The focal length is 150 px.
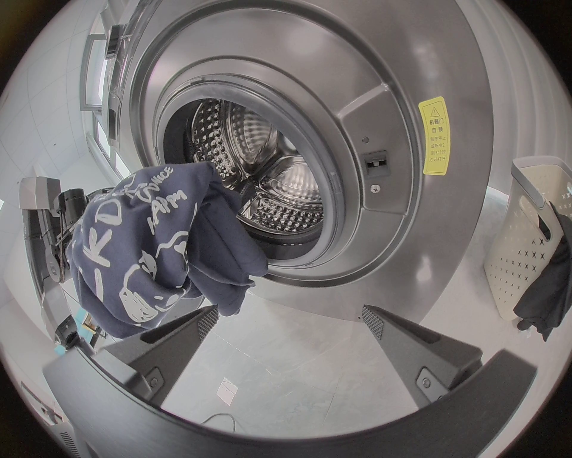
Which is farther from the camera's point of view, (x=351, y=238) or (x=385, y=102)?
(x=351, y=238)

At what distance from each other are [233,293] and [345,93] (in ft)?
0.914

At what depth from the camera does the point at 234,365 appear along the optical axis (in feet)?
1.462

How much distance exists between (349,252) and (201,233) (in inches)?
7.71

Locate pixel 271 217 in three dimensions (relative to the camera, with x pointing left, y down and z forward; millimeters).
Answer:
(53, -38, 539)

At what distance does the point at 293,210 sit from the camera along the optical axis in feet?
1.748

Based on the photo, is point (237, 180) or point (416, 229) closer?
point (416, 229)

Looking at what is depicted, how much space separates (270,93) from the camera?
95 millimetres

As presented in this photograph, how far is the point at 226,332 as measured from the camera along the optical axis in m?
0.576

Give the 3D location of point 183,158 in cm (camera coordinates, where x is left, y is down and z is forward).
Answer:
(19.8, -13.5, 24.8)

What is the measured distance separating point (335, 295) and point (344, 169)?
26.5cm

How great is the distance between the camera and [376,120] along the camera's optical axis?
8.3 centimetres

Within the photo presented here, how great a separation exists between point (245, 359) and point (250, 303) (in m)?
0.241

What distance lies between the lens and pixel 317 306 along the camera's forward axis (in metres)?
0.409

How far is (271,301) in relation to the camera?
60.6cm

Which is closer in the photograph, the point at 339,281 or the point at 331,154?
the point at 331,154

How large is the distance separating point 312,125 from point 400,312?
1.226ft

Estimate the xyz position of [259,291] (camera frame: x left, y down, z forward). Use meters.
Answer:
(0.099, 0.231, 0.542)

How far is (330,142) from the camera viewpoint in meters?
0.111

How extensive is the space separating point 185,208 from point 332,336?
50.8cm

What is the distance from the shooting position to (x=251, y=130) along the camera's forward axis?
426mm

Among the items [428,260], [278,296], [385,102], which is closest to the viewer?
[385,102]

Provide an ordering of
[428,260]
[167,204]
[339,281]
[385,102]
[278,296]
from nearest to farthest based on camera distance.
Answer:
[385,102] < [167,204] < [428,260] < [339,281] < [278,296]
